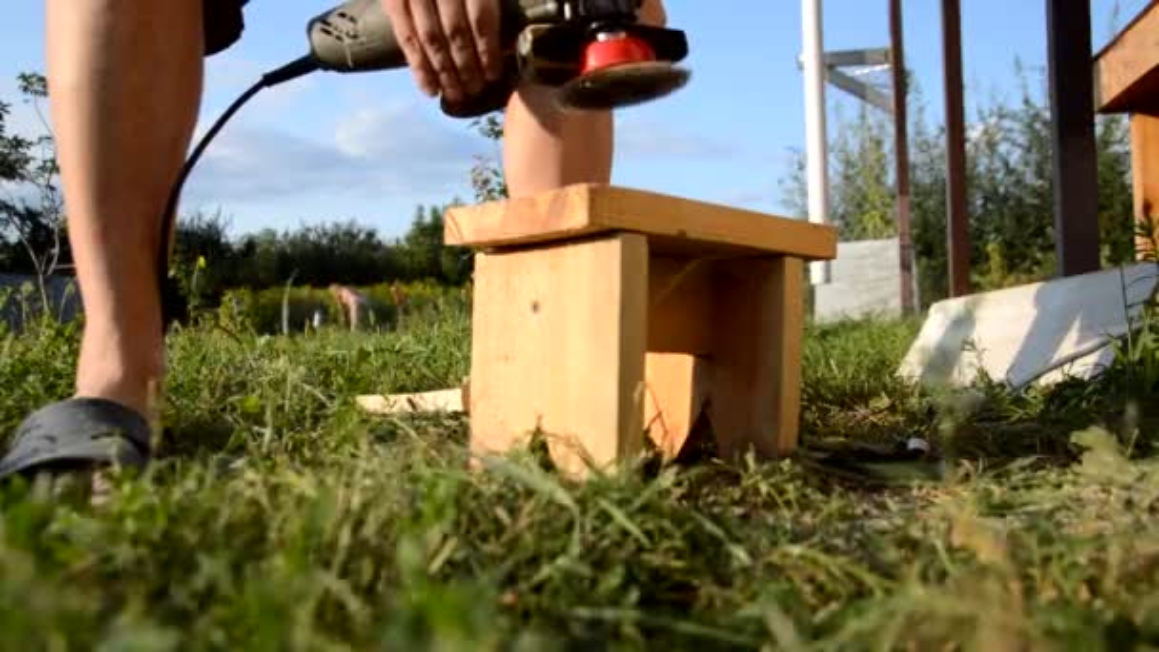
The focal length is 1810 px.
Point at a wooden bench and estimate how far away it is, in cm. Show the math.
Position in the image: (635, 323)
Endpoints: (475, 323), (803, 326)
Apparent size = √((803 − 475)² + (326 − 323)²) = 328 px
Physical size ≈ 31.0 cm
Distance from the camera = focal length × physical size / apparent size = 1810 × 31.0 / 328 = 171.1 cm
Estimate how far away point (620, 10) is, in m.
1.773
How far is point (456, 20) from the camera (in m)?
1.780
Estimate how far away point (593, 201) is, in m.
1.583
